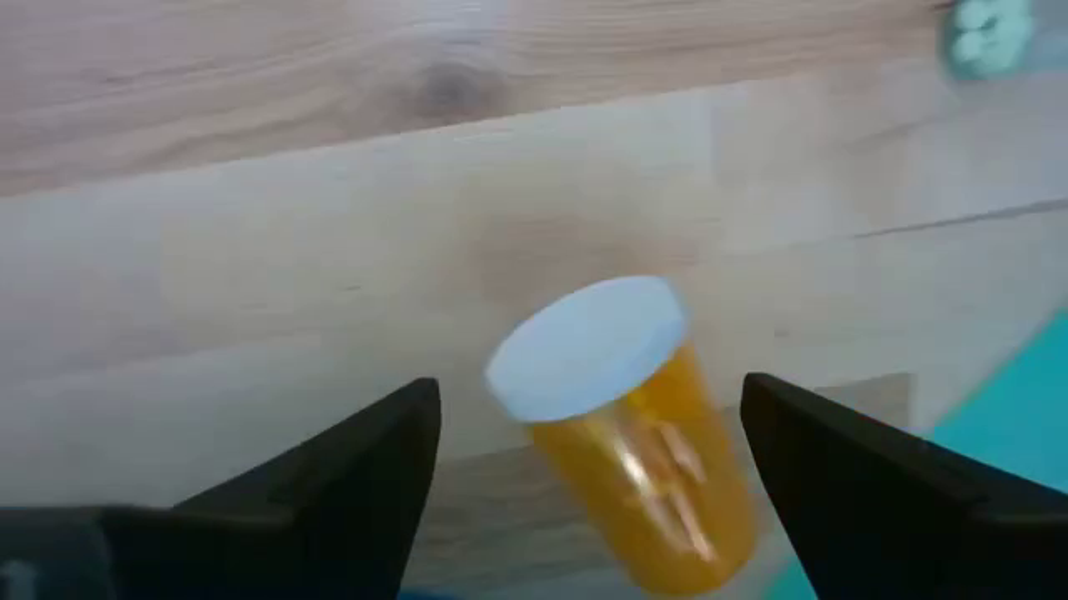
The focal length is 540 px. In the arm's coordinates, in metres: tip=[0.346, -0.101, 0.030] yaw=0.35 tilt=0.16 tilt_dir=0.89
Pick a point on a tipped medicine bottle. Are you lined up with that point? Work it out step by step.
Tipped medicine bottle: pixel (626, 424)
Spot straight below the gripper: (567, 356)
Gap right in the picture ≈ 0.009 m
Gap up in the picture ≈ -0.010 m
Picture right, in the arm's axes = (cos(yaw), sin(yaw)) = (cos(0.35), sin(0.35)) = (0.939, 0.343)
Picture up, in the arm's axes = (-sin(yaw), cos(yaw)) = (-0.343, 0.939)
Move = gap right * picture right + gap up * picture up = 0.009 * (0.939, 0.343) + (-0.010) * (-0.343, 0.939) = (0.012, -0.006) m
New position = tip + move = (0.346, -0.101) + (0.012, -0.006) = (0.358, -0.107) m
Length of the move = sqrt(0.012^2 + (-0.006)^2) = 0.013 m
Lined up (within 0.02 m)? 0.013 < 0.02, so yes
